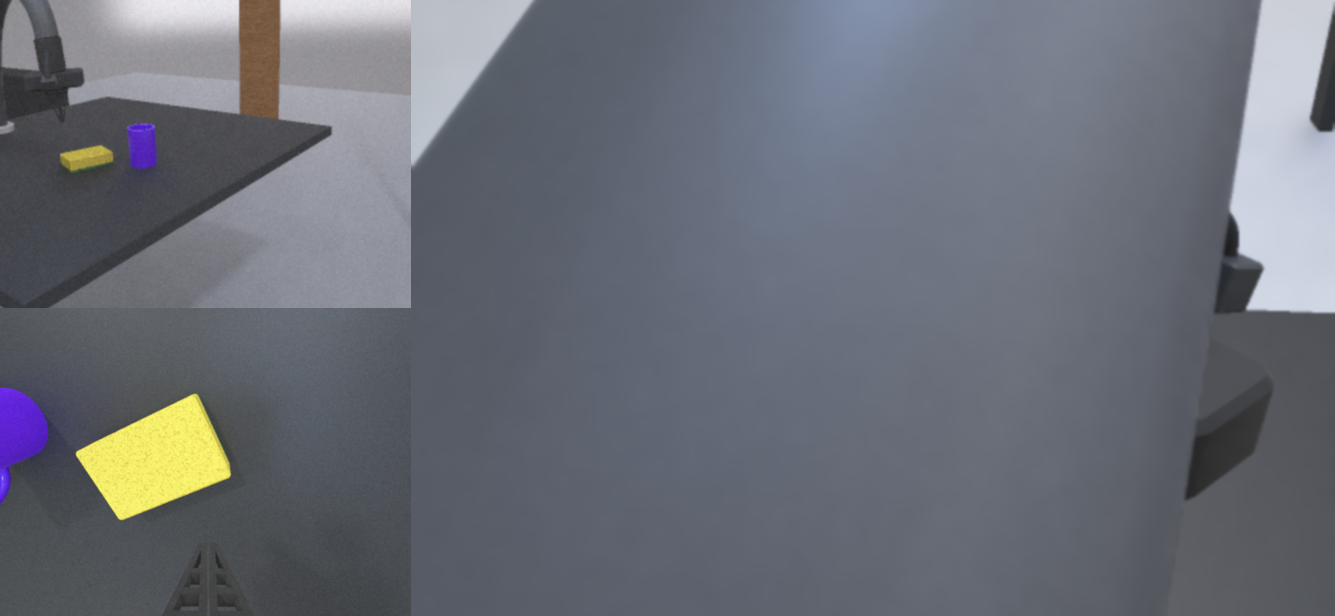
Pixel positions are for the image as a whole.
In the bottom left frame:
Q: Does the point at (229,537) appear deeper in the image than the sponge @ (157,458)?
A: yep
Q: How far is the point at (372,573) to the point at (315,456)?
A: 15.6 cm
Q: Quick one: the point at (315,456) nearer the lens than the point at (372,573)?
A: yep
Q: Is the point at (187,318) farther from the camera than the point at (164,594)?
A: nope
